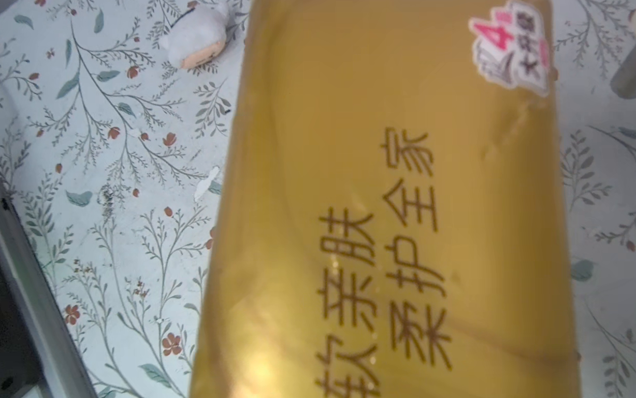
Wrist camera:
front-most of the point at (604, 72), the point at (431, 294) = The point at (431, 294).
measured distance the point at (613, 389) to the point at (301, 181) = 23.4 cm.
camera-to-point at (613, 389) distance = 17.1 cm.
measured depth of the point at (584, 95) = 22.7 cm.
the point at (431, 294) to the point at (584, 95) dist = 25.6 cm.
depth to the point at (301, 96) = 7.6 cm.
depth reading for the point at (154, 53) = 36.9 cm.
